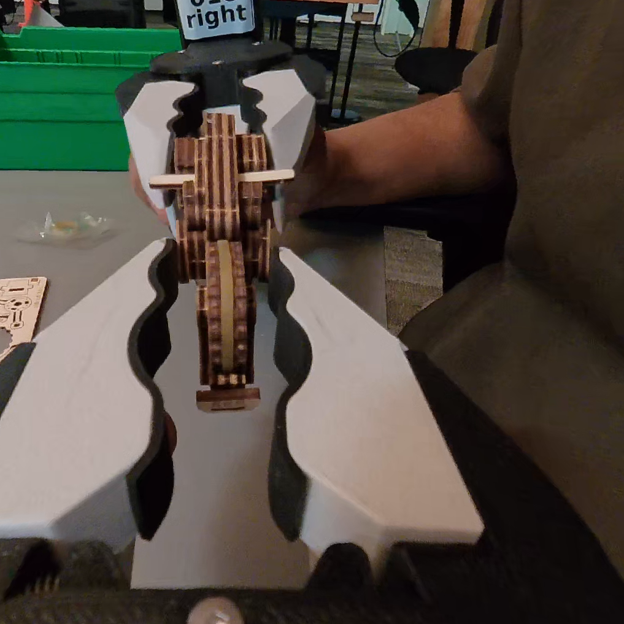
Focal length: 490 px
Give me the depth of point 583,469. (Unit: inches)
7.9

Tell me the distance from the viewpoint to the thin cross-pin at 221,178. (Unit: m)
0.133

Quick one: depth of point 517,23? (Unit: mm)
309

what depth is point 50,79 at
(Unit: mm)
390

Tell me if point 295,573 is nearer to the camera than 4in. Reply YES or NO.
NO

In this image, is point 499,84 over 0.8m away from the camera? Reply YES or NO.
NO

